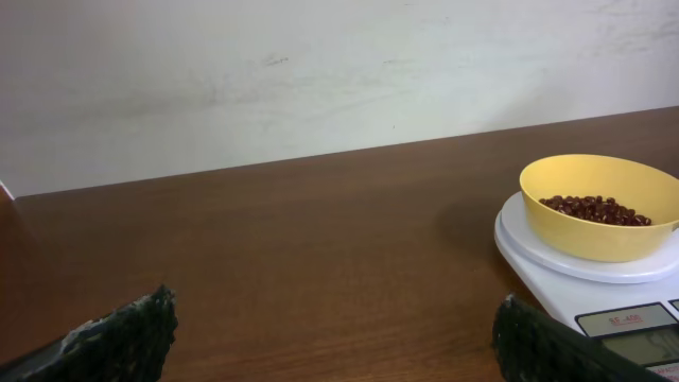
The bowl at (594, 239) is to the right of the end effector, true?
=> Yes
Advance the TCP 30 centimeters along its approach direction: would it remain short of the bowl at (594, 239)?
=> No
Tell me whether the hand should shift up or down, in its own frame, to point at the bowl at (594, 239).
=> Down
